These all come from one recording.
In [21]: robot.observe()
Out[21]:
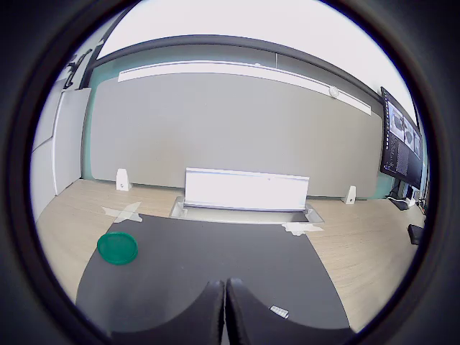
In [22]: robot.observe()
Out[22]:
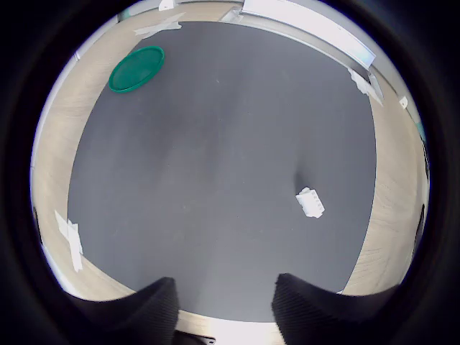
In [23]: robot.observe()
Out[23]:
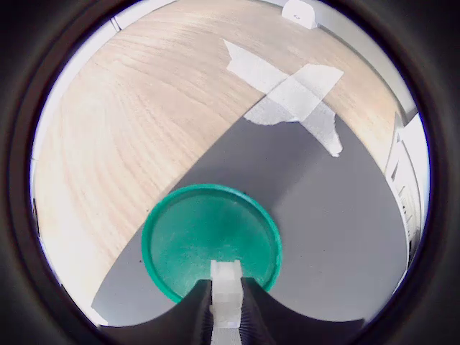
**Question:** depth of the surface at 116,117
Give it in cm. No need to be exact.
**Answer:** 13 centimetres

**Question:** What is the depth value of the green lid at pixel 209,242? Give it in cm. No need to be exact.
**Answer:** 11 centimetres

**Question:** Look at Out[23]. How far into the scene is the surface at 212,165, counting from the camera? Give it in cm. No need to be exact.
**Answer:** 12 centimetres

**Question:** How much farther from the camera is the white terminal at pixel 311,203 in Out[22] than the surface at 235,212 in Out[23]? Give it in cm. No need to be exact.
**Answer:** 5 centimetres

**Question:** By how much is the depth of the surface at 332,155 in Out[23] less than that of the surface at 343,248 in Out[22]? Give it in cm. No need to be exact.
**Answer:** 6 centimetres

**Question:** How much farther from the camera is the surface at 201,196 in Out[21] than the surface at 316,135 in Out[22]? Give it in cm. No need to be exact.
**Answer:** 29 centimetres

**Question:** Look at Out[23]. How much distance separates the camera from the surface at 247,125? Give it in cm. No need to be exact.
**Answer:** 12 centimetres

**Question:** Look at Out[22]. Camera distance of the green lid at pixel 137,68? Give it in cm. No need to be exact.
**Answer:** 19 centimetres

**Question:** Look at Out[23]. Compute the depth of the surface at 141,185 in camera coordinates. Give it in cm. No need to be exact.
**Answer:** 12 centimetres

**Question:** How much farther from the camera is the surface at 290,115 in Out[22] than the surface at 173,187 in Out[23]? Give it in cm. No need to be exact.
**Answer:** 8 centimetres

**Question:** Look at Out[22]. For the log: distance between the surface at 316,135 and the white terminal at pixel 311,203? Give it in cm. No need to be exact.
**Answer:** 8 centimetres

